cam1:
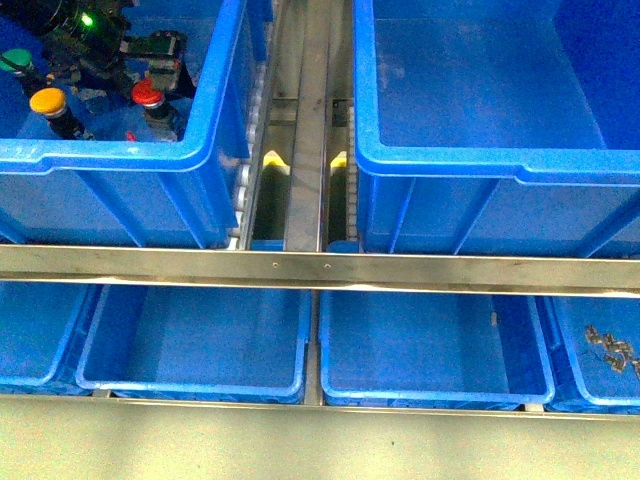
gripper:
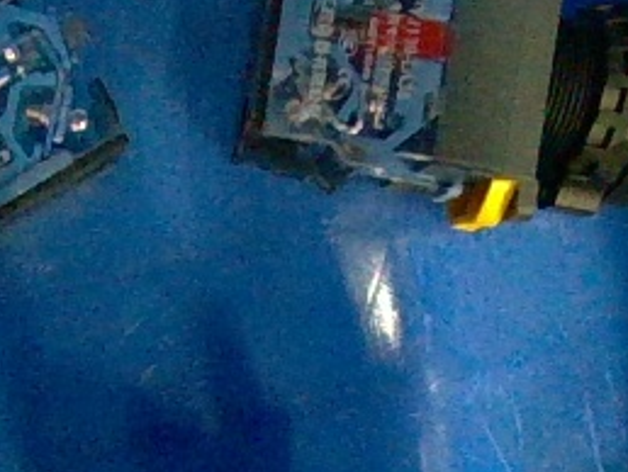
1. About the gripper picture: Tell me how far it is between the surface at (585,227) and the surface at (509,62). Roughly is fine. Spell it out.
four centimetres
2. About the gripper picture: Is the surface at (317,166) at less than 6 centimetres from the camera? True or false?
false
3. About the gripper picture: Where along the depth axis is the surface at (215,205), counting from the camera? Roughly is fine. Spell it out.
fifteen centimetres
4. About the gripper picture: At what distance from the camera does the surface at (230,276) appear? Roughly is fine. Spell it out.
fifteen centimetres
